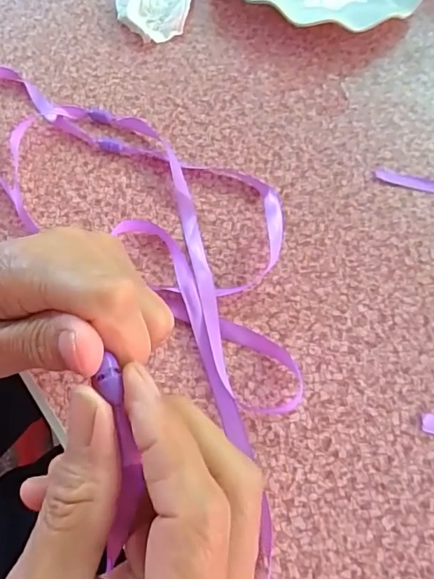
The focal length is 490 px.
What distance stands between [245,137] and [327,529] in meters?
0.244

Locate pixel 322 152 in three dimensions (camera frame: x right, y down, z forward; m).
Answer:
(0.073, -0.104, 0.350)

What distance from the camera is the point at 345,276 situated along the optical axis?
31.9 centimetres

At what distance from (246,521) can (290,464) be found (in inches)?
4.61

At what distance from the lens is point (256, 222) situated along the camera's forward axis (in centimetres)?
32.3

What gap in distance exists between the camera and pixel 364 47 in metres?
0.394

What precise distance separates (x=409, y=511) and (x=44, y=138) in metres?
0.310

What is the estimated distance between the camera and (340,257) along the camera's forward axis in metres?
0.323

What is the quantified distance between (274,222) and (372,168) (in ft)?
0.300

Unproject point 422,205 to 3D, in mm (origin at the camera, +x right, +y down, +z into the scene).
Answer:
(137, -63, 345)

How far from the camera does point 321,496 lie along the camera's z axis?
0.891 feet

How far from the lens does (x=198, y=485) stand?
0.144 metres

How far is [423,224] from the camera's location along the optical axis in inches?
13.38

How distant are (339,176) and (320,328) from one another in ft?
0.371

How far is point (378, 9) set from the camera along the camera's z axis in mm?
393

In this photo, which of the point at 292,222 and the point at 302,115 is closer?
the point at 292,222

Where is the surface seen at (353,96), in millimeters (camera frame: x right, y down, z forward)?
(103, -155, 373)

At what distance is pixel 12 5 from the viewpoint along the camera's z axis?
36.0 cm

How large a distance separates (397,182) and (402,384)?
0.140 metres
